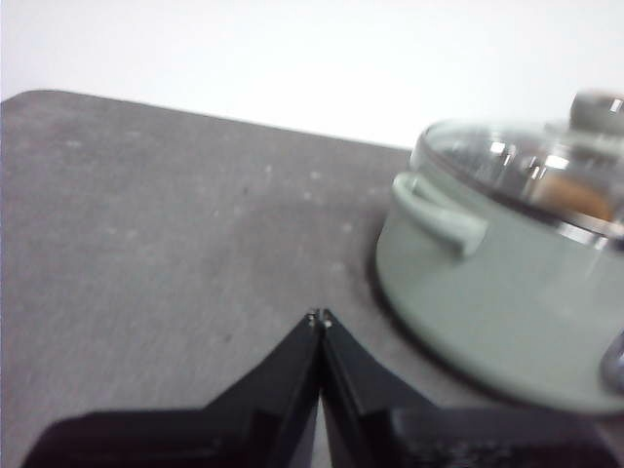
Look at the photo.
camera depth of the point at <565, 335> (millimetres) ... 262
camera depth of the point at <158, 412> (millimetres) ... 57
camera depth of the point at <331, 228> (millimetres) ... 493
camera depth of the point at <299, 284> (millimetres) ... 389
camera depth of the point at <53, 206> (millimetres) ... 414
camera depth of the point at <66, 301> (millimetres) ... 311
